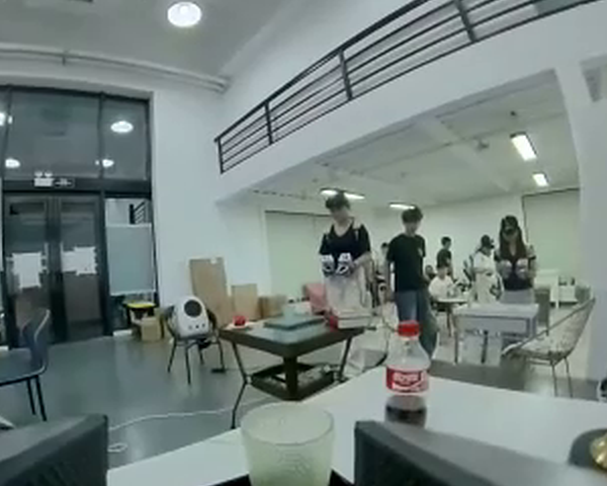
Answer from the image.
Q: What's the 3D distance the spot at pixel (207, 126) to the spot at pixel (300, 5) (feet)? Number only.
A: 8.9
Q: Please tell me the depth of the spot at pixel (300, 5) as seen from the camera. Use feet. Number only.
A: 13.3
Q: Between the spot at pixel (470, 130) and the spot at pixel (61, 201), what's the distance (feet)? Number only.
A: 18.7
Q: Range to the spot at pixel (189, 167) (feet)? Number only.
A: 17.3
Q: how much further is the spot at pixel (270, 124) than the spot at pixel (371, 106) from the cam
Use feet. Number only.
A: 4.4
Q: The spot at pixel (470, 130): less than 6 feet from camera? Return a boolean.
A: False
